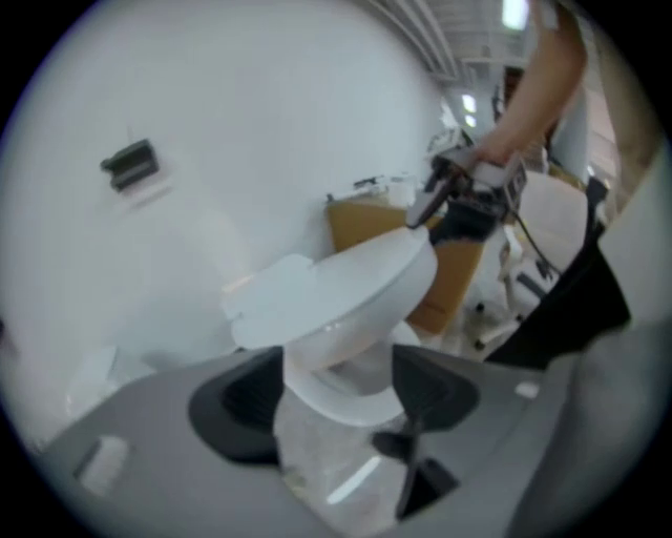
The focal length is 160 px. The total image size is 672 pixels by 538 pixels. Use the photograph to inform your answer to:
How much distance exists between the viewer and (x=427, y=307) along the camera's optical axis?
76.6cm

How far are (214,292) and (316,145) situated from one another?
90.2 cm

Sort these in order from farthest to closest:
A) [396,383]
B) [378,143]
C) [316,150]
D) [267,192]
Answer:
[378,143], [316,150], [267,192], [396,383]

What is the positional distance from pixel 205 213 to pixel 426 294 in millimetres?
1053

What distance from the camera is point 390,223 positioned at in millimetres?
684

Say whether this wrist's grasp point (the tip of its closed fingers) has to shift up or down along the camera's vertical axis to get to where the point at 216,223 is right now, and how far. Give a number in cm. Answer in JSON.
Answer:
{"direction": "up", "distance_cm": 23.9}

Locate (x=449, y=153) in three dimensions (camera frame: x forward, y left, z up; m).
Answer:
(0.162, -0.156, 0.160)

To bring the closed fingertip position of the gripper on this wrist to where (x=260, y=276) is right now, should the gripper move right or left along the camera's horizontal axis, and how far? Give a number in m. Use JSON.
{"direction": "left", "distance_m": 0.323}

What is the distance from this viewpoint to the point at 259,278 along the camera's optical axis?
1.972 ft

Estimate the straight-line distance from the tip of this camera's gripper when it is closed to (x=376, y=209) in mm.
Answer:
699

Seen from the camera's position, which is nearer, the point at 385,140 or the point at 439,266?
the point at 439,266

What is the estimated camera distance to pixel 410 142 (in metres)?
1.454

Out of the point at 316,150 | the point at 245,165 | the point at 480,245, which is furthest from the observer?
the point at 316,150

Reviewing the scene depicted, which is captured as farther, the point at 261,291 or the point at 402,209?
the point at 402,209

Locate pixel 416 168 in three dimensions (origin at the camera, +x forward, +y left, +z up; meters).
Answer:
(1.778, -1.057, 1.352)

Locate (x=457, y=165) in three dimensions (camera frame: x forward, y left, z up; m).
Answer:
(0.156, -0.158, 0.137)

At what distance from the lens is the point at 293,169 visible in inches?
27.21

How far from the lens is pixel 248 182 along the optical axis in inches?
22.28

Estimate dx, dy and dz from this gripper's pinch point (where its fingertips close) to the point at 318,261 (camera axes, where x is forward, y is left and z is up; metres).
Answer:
(0.926, 0.132, 0.108)

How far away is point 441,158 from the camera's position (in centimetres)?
17.4

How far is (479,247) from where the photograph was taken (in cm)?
47.9

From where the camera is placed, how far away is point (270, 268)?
655 mm

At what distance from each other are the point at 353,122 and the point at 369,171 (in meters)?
0.385

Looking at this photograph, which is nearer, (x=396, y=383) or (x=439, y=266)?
(x=396, y=383)

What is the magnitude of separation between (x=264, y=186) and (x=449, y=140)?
2.284 ft

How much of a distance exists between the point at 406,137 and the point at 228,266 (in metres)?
2.071

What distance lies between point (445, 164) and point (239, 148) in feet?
2.333
